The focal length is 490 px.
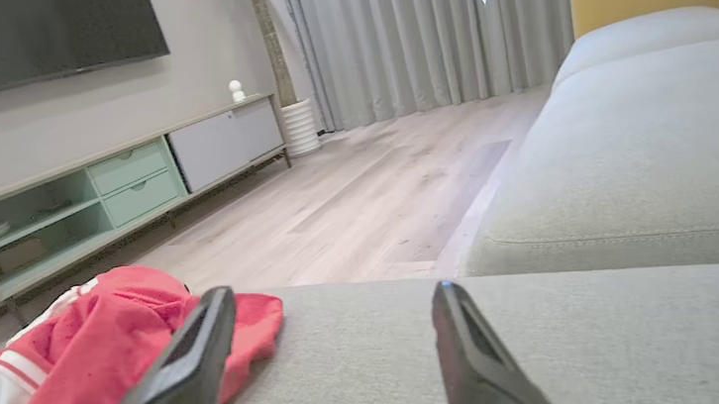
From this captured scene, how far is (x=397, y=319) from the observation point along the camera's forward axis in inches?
14.94

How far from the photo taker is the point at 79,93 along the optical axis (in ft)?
7.771

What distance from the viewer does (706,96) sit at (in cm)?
78.6

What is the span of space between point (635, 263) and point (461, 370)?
1.621 feet

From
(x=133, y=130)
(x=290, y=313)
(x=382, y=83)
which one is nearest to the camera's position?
(x=290, y=313)

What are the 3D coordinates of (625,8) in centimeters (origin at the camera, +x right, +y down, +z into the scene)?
(121.2, -87.9, 240.1)

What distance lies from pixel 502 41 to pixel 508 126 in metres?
1.131

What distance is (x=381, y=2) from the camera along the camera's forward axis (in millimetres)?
3722

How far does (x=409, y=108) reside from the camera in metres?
3.918

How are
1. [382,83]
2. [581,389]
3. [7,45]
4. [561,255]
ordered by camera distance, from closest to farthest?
[581,389] → [561,255] → [7,45] → [382,83]

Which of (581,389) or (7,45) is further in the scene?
(7,45)

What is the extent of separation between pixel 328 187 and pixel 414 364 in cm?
215.2

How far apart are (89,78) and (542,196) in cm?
247.2

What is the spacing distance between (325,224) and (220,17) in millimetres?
2062

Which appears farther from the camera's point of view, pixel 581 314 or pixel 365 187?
pixel 365 187

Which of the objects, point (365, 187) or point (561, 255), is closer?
point (561, 255)

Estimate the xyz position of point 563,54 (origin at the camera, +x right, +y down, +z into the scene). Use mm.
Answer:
(1306, -938, 3353)

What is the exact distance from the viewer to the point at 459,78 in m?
3.678

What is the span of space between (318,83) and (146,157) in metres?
2.138

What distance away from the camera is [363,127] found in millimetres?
4010

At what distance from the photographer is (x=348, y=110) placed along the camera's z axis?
411.8 cm

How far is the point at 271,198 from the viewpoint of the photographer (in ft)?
8.438

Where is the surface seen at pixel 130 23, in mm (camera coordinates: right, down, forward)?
(-1203, -934, 2591)
